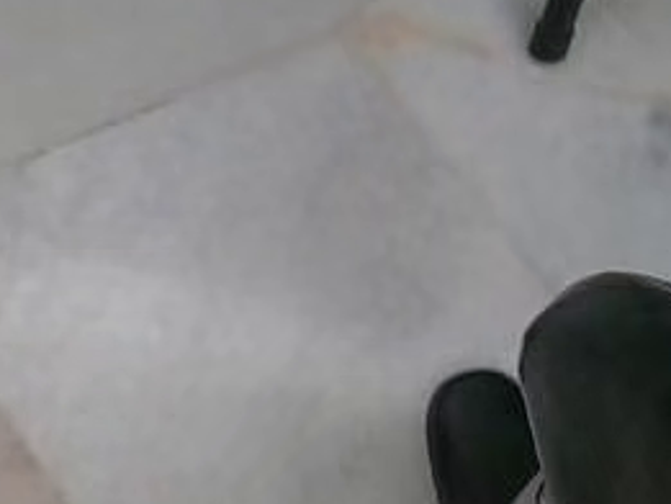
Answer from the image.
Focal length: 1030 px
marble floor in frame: True.
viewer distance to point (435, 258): 60.5 cm.
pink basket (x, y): No pink basket in view.
